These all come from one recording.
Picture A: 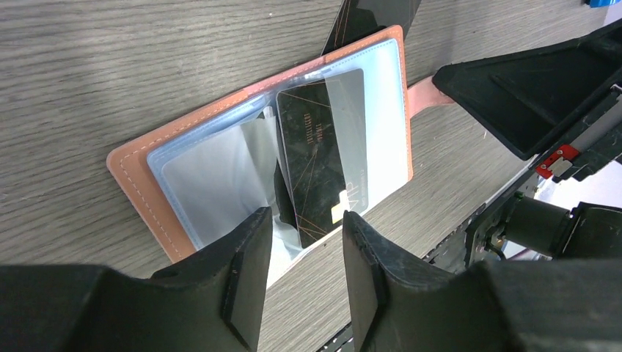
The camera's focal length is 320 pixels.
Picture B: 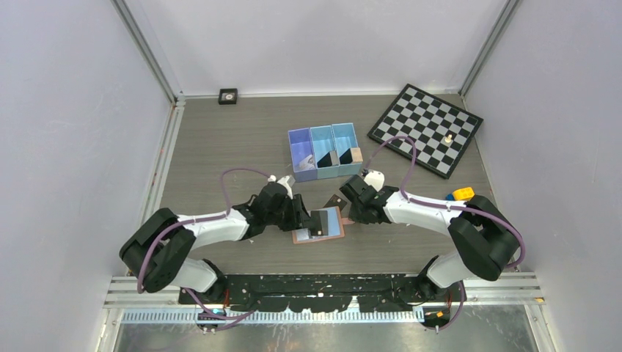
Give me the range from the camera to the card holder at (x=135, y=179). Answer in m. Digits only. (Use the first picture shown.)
0.115

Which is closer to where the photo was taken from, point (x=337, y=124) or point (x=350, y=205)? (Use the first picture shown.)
point (x=337, y=124)

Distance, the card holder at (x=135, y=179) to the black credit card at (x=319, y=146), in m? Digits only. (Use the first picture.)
0.082

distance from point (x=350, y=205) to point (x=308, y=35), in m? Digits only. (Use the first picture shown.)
0.097

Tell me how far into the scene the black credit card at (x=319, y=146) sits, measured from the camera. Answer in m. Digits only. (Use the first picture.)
0.158

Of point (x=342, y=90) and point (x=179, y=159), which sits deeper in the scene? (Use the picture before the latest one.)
point (x=342, y=90)

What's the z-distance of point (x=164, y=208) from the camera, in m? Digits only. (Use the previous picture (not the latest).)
0.124

